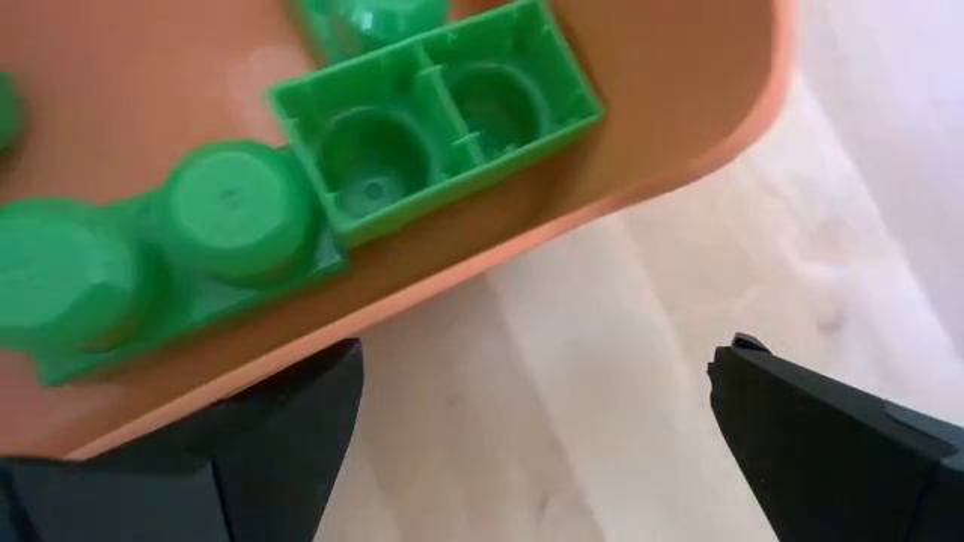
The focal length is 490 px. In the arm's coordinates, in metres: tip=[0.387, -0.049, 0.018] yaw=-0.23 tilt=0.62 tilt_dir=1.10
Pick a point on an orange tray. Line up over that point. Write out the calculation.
Orange tray: pixel (145, 76)
Where the gripper would land: (507, 361)
Error right in the picture ~ -0.097 m
Error up in the picture ~ 0.071 m
Picture right, in the arm's axes = (cos(yaw), sin(yaw)) = (cos(-0.23), sin(-0.23)) = (0.974, -0.228)
Picture up, in the arm's axes = (-sin(yaw), cos(yaw)) = (0.228, 0.974)
Move = error right * picture right + error up * picture up = -0.097 * (0.974, -0.228) + 0.071 * (0.228, 0.974) = (-0.078, 0.091) m
New position = tip + move = (0.387, -0.049) + (-0.078, 0.091) = (0.309, 0.042) m
Distance to move = sqrt((-0.078)**2 + 0.091**2) = 0.120 m
Lined up to begin with (within 0.02 m)? 0.120 >= 0.02, so no
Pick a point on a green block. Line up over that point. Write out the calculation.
Green block: pixel (437, 113)
Where the gripper would land: (507, 361)
Error right in the picture ~ -0.023 m
Error up in the picture ~ 0.047 m
Picture right, in the arm's axes = (cos(yaw), sin(yaw)) = (cos(-0.23), sin(-0.23)) = (0.974, -0.228)
Picture up, in the arm's axes = (-sin(yaw), cos(yaw)) = (0.228, 0.974)
Move = error right * picture right + error up * picture up = -0.023 * (0.974, -0.228) + 0.047 * (0.228, 0.974) = (-0.012, 0.051) m
New position = tip + move = (0.387, -0.049) + (-0.012, 0.051) = (0.375, 0.002) m
Distance to move = sqrt((-0.012)**2 + 0.051**2) = 0.052 m
Lined up to begin with (within 0.02 m)? 0.052 >= 0.02, so no
